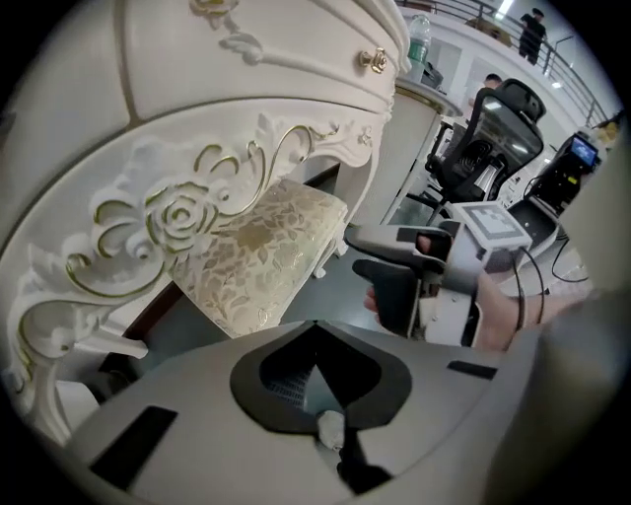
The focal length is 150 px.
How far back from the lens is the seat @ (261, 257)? The camera is 21.2 cm from the seat @ (261, 257).
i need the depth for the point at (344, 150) I'd say 18.1 cm.
